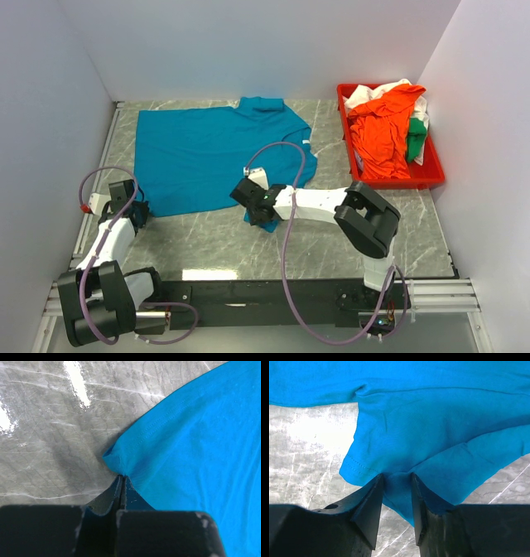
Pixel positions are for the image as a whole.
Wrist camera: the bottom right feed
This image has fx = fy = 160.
is the teal cloth seen at 432,434 left of the jaws
Return a boolean.
false

how far in front of the tool tip is the teal cloth seen at 432,434, along the approach
(in m) Use a full sentence.
The forward distance from the fingertips along the gripper's axis to the teal cloth seen at 432,434 is 0.022 m.

